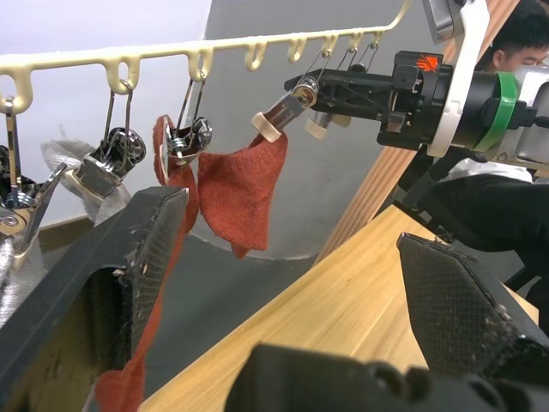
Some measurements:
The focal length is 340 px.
Is the separation between the surface at (512,107) and the camera under 10 centimetres? -> no
Is the separation between the surface at (292,99) and the camera under 10 centimetres? -> no
Is the separation between the surface at (360,206) and the camera under 30 centimetres? -> no
Is the separation between the surface at (260,191) and the camera under 55 centimetres? -> yes
